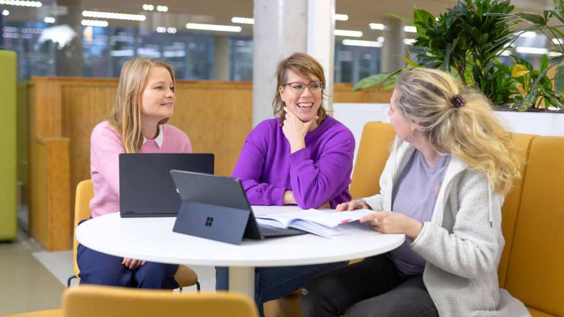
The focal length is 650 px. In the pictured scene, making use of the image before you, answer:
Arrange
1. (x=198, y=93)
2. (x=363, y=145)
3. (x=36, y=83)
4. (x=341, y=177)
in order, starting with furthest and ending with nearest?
1. (x=198, y=93)
2. (x=36, y=83)
3. (x=363, y=145)
4. (x=341, y=177)

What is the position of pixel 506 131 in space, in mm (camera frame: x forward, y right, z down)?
(1914, 661, -80)

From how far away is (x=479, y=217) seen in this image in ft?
5.78

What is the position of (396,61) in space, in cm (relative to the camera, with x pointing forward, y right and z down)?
(1017, 180, -151)

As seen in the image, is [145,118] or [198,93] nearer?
[145,118]

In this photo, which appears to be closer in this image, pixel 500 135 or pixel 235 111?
pixel 500 135

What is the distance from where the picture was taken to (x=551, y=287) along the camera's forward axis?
6.88ft

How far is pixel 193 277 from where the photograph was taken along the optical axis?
2.55 m

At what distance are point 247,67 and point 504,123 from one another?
8.75 m

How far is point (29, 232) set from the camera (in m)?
5.44

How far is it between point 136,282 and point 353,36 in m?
7.76

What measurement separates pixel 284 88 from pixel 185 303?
145 centimetres

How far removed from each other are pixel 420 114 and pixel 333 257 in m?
0.57

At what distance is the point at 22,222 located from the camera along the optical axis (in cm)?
574

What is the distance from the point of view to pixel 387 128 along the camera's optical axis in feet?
9.62

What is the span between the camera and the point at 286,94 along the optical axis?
8.16 feet

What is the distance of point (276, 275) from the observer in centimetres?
223

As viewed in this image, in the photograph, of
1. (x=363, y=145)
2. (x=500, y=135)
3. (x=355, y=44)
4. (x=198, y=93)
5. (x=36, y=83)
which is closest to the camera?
(x=500, y=135)

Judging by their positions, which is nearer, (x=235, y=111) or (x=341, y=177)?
(x=341, y=177)

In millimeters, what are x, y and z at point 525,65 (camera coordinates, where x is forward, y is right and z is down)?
(3111, 1164, -445)

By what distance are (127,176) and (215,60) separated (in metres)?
8.66

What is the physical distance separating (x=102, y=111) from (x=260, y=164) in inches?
129

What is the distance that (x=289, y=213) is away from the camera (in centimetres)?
206
